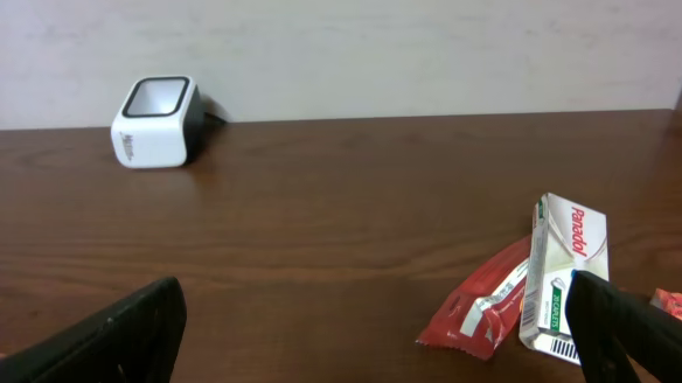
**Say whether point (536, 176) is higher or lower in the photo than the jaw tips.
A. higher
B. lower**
A. higher

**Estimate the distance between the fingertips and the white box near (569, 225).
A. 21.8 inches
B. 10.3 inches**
B. 10.3 inches

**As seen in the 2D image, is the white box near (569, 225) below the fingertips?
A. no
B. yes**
A. no

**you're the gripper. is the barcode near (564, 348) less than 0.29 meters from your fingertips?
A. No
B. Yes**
B. Yes

